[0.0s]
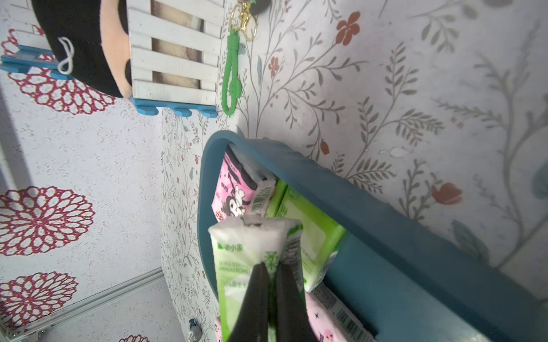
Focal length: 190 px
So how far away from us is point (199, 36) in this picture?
23.4 centimeters.

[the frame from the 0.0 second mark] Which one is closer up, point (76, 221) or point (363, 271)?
Point (363, 271).

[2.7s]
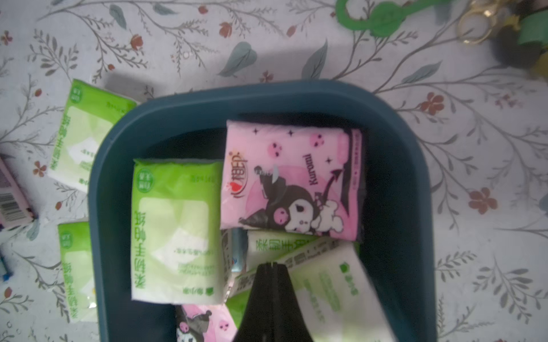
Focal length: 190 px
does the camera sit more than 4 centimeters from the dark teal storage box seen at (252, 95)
Yep.

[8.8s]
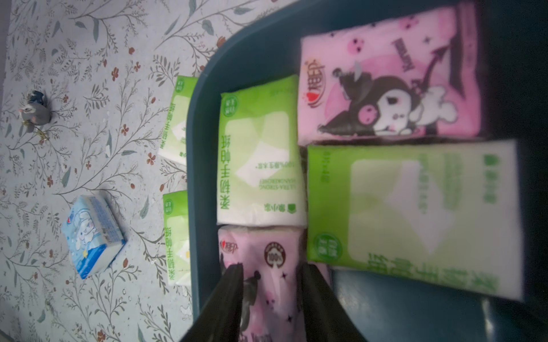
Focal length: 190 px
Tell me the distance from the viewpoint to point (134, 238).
22.3 centimeters.

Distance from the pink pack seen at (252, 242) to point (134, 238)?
20.3 centimeters.

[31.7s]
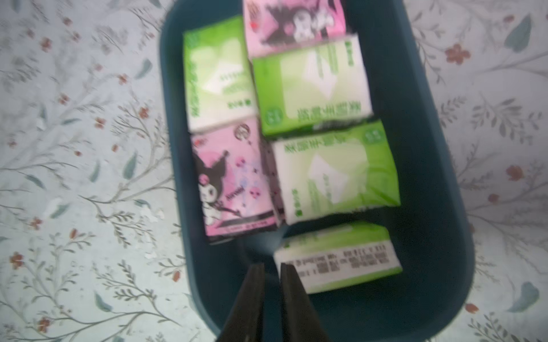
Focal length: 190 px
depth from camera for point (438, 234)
11.2 centimeters.

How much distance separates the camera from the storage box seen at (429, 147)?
10.8 centimeters.

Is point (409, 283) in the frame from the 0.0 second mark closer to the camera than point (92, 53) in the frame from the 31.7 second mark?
Yep.

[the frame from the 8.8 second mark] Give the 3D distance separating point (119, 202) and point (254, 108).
23.4 centimeters.

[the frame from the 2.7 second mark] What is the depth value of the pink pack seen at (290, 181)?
9.2 centimeters.

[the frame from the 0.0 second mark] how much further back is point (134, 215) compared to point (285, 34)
47.3 centimeters.

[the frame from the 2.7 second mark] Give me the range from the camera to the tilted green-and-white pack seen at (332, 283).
9.2 centimeters.

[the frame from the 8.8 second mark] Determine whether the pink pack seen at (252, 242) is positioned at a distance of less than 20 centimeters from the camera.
Yep.

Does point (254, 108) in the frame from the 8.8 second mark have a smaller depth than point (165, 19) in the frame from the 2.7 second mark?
Yep.

